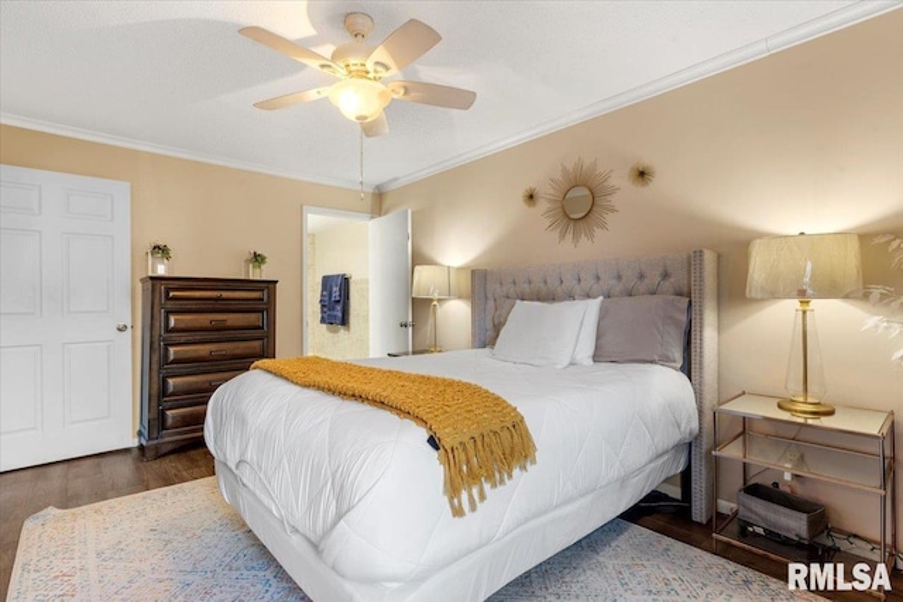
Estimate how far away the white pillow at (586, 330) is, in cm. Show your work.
Edges: (589, 298), (584, 365)
Physical span ≈ 38.6 cm
Apparent span = sqrt((589 - 584)^2 + (365 - 298)^2) = 67 px
Focal length ≈ 450 px
Distance from the camera = focal length * physical span / apparent span = 450 * 38.6 / 67 = 259.3 cm
